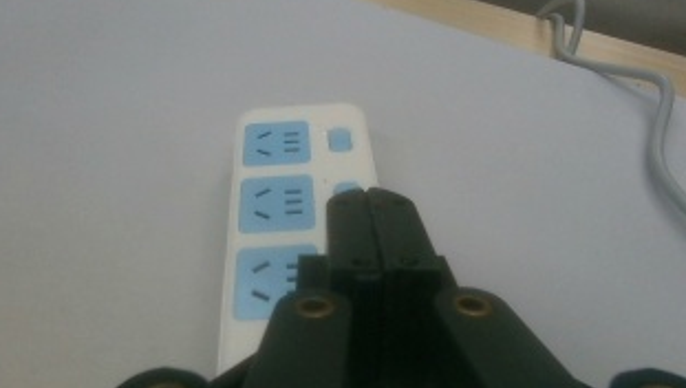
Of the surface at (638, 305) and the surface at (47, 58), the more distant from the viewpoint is the surface at (47, 58).
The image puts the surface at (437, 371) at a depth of 7.3 centimetres.
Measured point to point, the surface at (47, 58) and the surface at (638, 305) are 41.6 centimetres apart.
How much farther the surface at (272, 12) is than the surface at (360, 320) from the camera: 32.4 centimetres.
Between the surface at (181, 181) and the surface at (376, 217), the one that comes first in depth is the surface at (376, 217).
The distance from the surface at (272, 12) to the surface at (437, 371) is 38.7 centimetres.
